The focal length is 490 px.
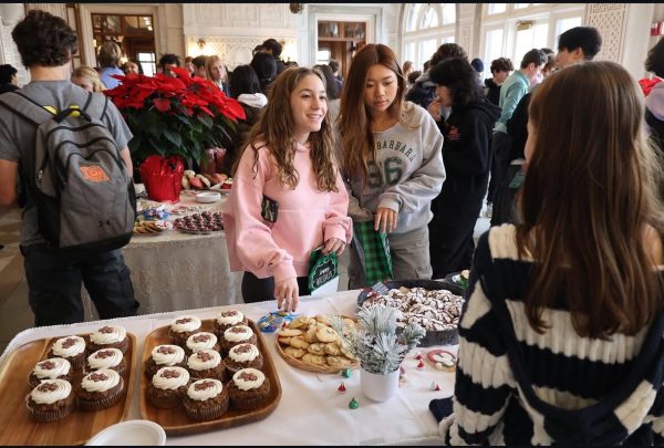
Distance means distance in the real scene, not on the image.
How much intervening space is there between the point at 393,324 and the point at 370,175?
993mm

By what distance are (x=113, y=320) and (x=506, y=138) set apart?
3567 mm

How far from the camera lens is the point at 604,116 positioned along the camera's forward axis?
730 mm

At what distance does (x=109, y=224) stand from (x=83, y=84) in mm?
2132

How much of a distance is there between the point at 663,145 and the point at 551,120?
160cm

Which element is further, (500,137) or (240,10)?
(240,10)

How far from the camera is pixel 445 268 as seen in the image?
290 cm

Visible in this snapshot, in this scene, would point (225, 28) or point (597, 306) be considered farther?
point (225, 28)

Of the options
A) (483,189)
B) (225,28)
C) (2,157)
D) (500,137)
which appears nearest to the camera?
(2,157)

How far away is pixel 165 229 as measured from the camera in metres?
2.27

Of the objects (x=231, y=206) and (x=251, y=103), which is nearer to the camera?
(x=231, y=206)

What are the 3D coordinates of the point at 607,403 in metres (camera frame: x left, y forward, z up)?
(-0.45, 0.79, -0.29)

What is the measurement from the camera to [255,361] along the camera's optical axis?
122 cm

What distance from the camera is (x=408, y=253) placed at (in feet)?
6.90

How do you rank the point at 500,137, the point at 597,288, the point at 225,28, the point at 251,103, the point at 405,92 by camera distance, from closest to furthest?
1. the point at 597,288
2. the point at 405,92
3. the point at 251,103
4. the point at 500,137
5. the point at 225,28

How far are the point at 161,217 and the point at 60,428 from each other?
1.46 metres

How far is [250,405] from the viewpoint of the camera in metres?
1.08

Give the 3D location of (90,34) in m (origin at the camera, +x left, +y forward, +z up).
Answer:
(5.96, 12.02, 4.66)

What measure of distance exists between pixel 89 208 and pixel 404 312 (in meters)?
1.12

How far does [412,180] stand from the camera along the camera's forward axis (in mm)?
1994

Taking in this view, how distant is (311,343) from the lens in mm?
1304

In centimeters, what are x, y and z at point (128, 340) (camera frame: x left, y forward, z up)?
(55, 132, -31)

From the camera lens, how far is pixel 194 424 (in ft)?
3.33
